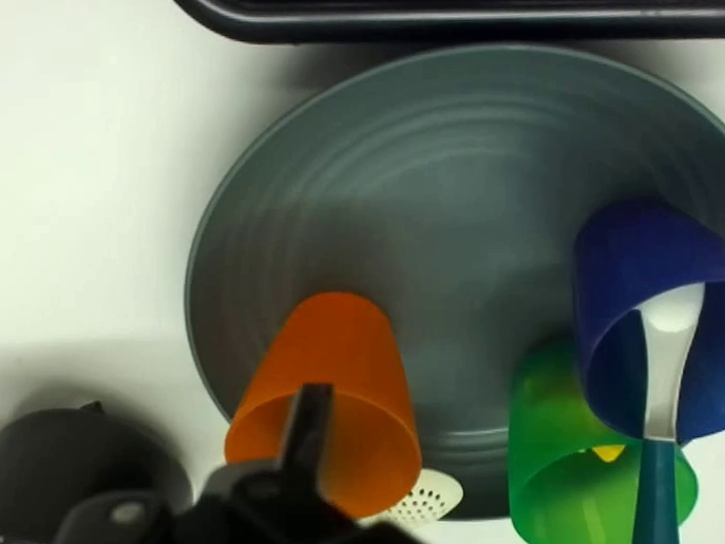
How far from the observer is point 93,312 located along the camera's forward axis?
1.218 ft

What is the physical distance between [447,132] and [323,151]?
49mm

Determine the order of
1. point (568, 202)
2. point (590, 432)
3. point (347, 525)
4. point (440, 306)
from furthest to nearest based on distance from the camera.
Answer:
point (440, 306)
point (568, 202)
point (590, 432)
point (347, 525)

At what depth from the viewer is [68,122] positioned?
0.314 m

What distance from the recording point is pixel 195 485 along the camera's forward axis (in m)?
0.445

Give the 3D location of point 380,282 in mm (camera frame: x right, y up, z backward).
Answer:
(8, -5, -353)

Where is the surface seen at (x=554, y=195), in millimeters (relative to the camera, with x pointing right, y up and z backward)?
(81, 32, -326)

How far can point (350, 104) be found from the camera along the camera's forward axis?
0.911 ft

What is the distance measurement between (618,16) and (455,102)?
0.210 ft

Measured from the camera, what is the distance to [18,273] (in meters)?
0.358

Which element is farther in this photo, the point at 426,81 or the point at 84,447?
the point at 84,447

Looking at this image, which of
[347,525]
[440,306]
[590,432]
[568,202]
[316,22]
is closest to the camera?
[347,525]

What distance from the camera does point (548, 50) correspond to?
25.8 cm

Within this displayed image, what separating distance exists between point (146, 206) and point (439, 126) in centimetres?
13.0

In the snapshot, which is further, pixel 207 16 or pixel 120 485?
pixel 120 485

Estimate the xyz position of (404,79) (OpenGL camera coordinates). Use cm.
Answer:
(1.5, 6.7, -27.3)

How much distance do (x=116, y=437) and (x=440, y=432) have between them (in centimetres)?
16.4

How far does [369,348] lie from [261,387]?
1.90 inches

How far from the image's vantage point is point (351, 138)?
30.1cm

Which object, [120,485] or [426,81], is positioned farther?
[120,485]

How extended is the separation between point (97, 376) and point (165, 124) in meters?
0.149

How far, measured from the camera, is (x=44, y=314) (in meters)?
0.371

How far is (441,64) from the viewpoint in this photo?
267 mm
